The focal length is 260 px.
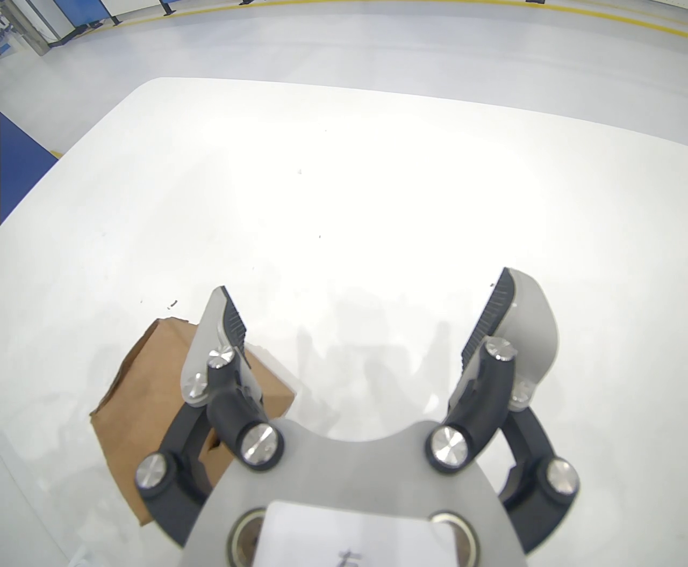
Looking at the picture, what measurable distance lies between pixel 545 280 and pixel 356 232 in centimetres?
17.5

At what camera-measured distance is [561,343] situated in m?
0.20

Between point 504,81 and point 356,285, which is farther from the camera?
point 504,81

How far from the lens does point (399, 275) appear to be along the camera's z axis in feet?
0.80

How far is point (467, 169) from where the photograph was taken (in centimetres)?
29.1

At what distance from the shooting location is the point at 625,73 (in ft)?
4.35

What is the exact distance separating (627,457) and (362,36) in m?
2.61

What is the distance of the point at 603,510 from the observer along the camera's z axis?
0.15 m

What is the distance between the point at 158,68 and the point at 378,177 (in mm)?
3282

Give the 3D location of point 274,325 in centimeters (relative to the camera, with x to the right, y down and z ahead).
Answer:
(-7.1, 5.1, 23.6)

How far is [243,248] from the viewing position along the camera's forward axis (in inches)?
11.13

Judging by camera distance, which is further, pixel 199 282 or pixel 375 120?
pixel 375 120

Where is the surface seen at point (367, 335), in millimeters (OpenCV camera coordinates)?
(13, 55, 221)

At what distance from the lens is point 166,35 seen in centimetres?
271.9

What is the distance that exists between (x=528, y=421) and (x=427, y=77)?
193.1cm

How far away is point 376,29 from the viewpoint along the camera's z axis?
1.93 m

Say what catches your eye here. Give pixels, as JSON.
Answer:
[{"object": "brown carton", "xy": [155, 375]}]

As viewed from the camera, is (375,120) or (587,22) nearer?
(375,120)
